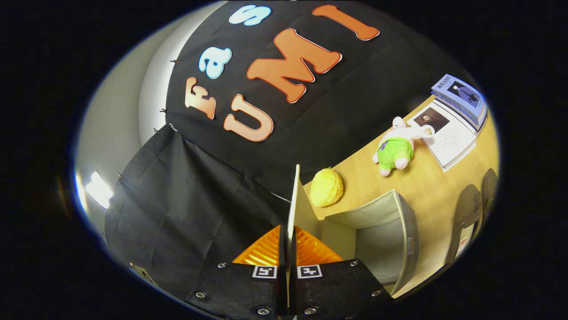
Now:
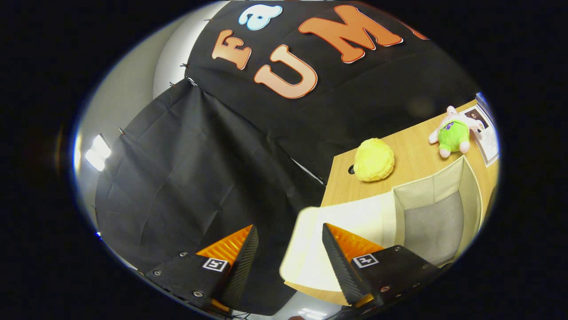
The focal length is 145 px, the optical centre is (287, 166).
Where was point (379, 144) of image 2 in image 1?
[326, 175]
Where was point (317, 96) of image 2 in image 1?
[277, 136]
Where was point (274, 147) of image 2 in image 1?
[252, 183]
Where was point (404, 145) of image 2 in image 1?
[354, 168]
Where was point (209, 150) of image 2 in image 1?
[197, 191]
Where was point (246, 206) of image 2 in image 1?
[235, 235]
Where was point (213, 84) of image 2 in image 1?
[191, 131]
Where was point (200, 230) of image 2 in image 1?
[200, 255]
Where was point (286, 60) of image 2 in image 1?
[244, 109]
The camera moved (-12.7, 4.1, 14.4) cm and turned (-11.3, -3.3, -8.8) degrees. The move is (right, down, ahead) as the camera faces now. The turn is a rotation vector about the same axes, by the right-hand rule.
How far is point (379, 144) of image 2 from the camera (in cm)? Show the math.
Match in image 1: (326, 175)
Lens distortion: too large to triangulate
Estimated depth ≈ 45.3 cm
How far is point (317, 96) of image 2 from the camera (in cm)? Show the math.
Match in image 1: (277, 136)
Lens distortion: too large to triangulate
Estimated depth ≈ 63.6 cm
